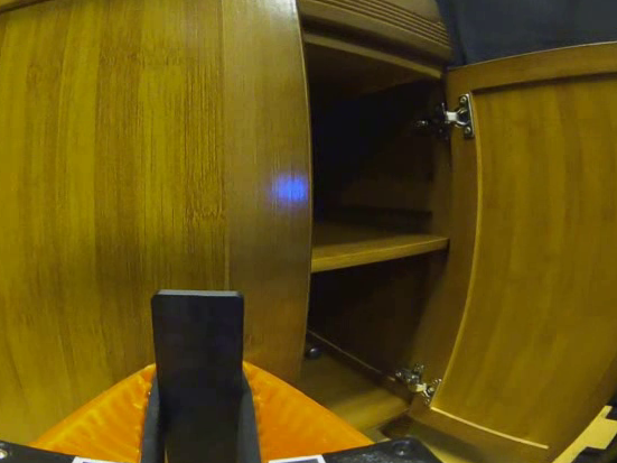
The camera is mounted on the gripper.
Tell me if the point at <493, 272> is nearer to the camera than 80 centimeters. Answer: yes
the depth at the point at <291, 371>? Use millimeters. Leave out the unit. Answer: 148
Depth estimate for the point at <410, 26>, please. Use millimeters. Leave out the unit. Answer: 311
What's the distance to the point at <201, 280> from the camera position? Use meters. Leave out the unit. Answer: 0.140
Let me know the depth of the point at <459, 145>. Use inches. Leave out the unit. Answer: 14.0
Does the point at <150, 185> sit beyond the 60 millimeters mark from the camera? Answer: yes
